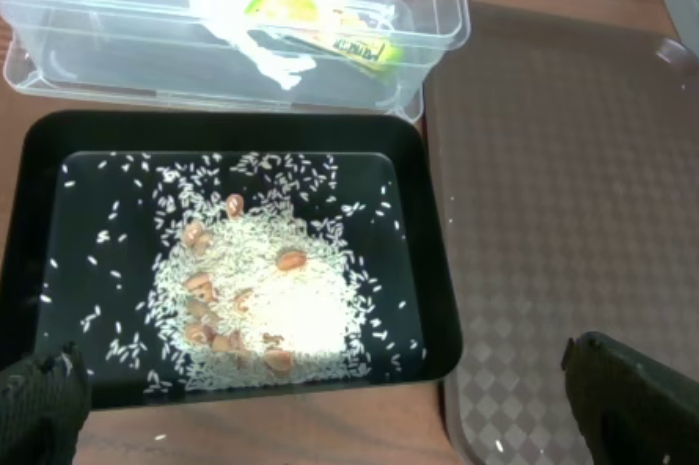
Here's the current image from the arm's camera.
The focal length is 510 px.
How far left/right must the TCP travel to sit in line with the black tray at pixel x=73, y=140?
left 0.175 meters

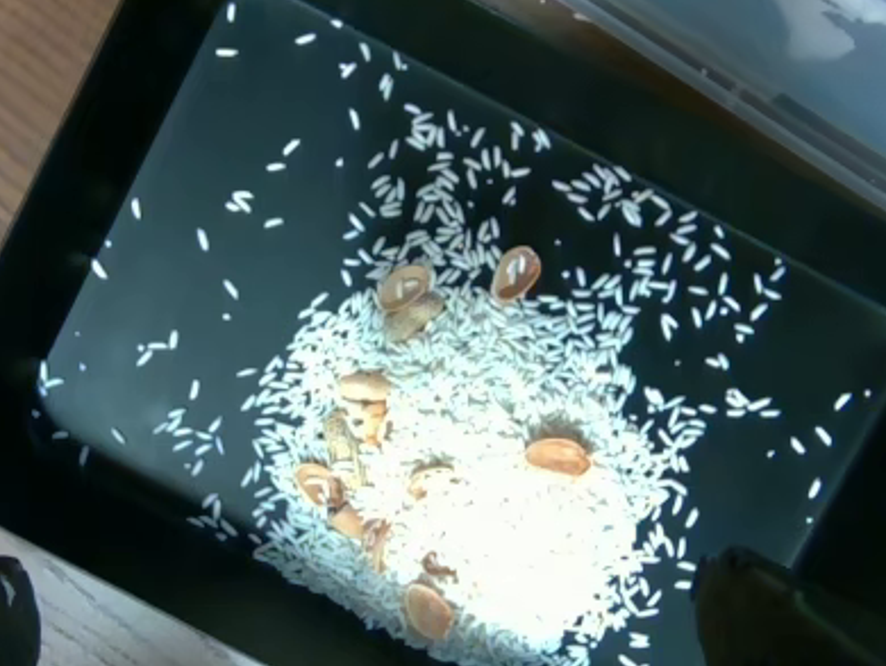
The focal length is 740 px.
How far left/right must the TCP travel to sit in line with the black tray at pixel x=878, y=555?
right 0.156 meters

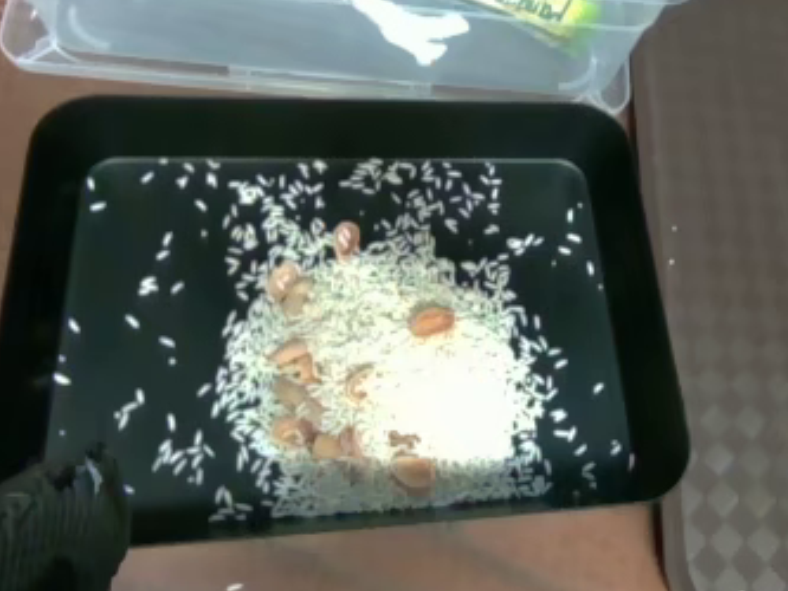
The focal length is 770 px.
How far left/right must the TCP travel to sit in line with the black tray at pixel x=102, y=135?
left 0.175 meters

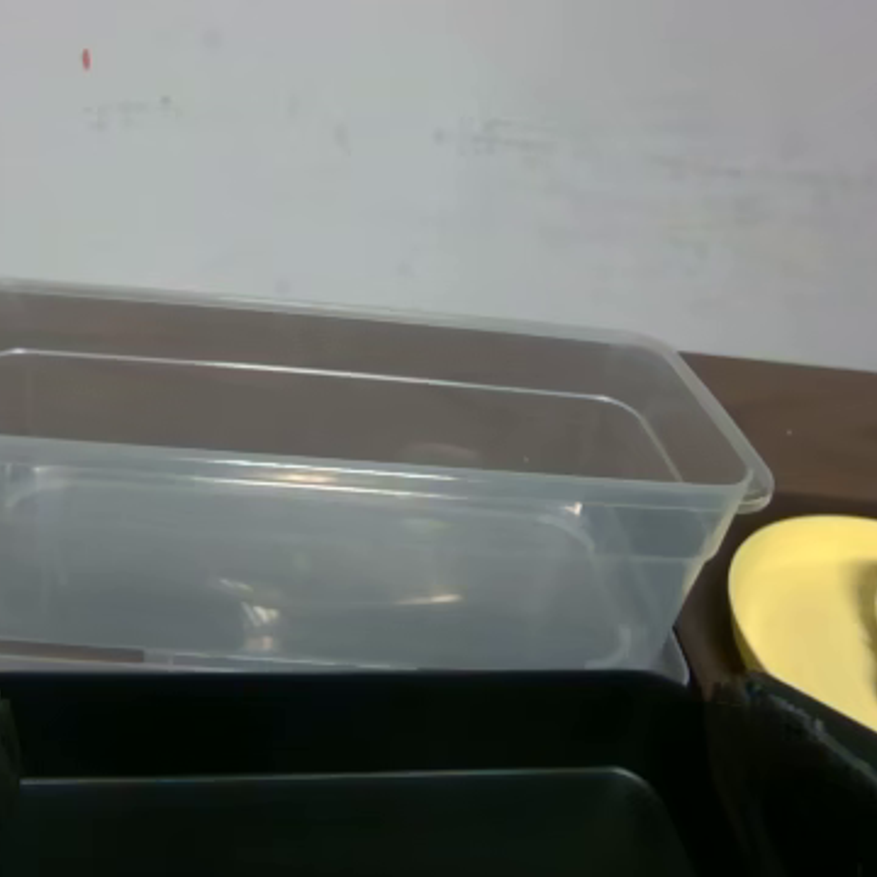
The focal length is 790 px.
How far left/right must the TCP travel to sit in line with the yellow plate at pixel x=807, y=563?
right 0.223 meters

